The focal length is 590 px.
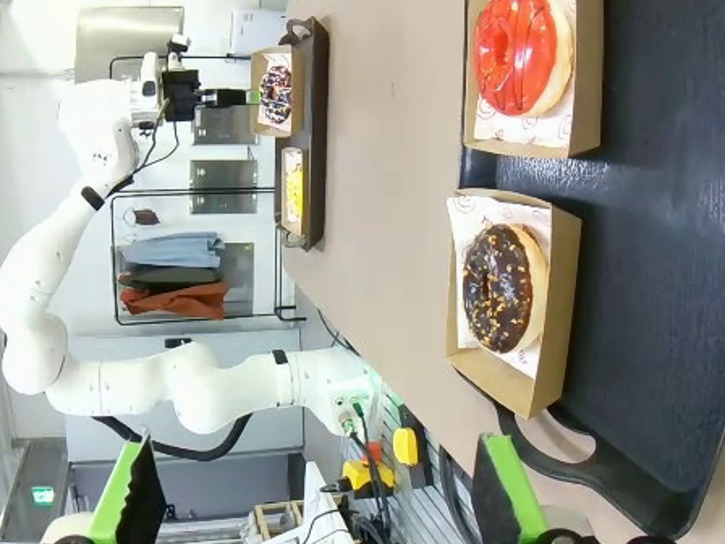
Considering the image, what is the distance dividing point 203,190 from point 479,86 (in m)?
4.064

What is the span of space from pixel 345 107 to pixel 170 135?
3629 millimetres

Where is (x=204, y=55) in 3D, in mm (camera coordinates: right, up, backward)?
(-1127, 1589, -3988)

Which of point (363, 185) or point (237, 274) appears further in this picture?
point (237, 274)

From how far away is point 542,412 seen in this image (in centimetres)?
40.0

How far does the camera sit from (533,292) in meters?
0.369

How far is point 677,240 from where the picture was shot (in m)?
0.288

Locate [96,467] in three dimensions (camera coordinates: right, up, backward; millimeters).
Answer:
(-2226, -1651, -4410)

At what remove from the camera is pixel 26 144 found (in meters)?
3.700

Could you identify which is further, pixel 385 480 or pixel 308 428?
pixel 308 428

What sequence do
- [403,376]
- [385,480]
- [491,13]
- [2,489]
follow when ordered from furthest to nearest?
1. [2,489]
2. [385,480]
3. [403,376]
4. [491,13]

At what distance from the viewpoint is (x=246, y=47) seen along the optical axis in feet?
13.240

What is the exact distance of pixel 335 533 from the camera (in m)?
1.171

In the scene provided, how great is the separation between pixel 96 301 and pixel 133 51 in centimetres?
189.4

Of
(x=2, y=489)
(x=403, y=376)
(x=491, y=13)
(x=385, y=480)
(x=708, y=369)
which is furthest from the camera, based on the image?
(x=2, y=489)

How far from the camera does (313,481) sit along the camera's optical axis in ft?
4.609

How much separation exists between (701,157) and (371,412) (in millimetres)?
916

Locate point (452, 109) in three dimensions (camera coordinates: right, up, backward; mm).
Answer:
(84, 150, -526)

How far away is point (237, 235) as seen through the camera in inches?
173.15

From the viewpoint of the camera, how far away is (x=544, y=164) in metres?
0.396

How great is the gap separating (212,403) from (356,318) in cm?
39.9

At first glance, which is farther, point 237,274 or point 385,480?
point 237,274

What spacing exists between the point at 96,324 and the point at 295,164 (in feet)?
12.201
